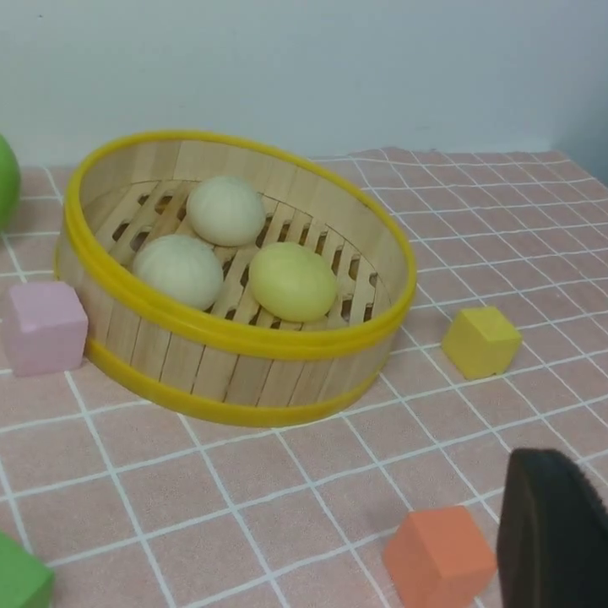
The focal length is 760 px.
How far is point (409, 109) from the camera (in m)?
0.75
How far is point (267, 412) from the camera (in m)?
0.42
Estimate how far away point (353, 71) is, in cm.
67.2
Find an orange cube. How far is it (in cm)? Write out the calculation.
Pixel: (438, 554)
Opposite edges: (393, 581), (485, 538)
Size in pixels = √((485 - 393)² + (581 - 538)²) = 102 px
Physical size ≈ 4.9 cm
Depth = focal length · physical size / size in pixels = 760 · 4.9 / 102 = 36.5 cm
